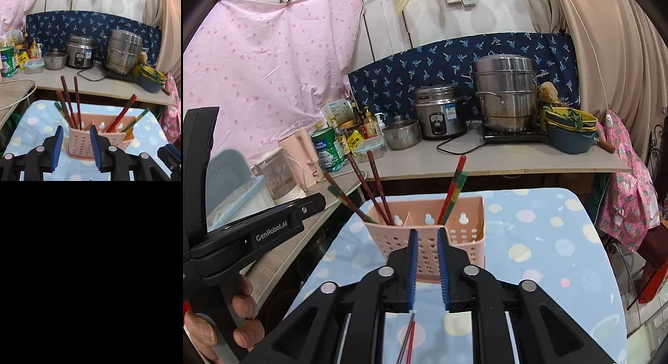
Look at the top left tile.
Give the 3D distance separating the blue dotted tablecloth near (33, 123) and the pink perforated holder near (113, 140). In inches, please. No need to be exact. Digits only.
12
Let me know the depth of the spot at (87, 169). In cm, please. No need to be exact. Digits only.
26
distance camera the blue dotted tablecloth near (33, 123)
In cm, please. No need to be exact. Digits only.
38
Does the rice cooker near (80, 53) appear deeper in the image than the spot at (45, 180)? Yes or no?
Yes.
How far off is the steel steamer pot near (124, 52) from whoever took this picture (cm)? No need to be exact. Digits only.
69
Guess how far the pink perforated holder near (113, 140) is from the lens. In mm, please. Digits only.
248
